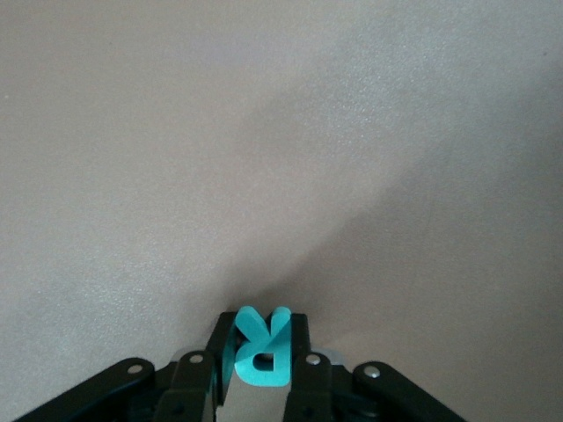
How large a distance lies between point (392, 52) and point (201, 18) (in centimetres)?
8.8

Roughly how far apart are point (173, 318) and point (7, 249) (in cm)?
8.3

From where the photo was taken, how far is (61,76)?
0.501ft

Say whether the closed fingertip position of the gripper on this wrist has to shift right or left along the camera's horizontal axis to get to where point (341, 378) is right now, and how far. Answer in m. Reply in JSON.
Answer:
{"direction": "right", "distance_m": 0.030}

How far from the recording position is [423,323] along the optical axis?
0.159 m

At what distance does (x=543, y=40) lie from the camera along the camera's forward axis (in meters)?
0.155

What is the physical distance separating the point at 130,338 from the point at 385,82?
167mm

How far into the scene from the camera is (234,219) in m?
0.156

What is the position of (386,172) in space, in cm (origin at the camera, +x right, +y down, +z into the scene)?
(4.7, -1.9, 15.7)

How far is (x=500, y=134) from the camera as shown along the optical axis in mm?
157

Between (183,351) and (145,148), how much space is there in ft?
0.312

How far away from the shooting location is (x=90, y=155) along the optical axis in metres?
0.154

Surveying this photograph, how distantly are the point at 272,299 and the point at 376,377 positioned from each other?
6.3 cm

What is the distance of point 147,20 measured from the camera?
15.2cm

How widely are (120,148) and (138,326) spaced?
0.083 metres

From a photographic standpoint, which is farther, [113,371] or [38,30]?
[38,30]

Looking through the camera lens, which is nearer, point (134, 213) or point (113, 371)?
point (113, 371)

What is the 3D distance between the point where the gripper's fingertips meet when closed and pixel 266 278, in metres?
0.034

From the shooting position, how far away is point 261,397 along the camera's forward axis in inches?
6.28

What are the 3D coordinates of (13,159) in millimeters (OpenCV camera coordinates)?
(-123, -25, 154)

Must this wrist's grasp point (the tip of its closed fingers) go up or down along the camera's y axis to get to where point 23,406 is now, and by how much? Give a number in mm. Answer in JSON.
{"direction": "down", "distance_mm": 27}

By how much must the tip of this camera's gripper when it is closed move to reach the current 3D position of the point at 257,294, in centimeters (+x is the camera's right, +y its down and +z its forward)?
(-0.2, -2.6, -0.6)

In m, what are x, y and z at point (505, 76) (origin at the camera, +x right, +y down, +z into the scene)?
(0.102, -0.064, 0.156)

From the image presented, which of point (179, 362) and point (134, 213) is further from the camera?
point (134, 213)

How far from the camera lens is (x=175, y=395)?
91 millimetres
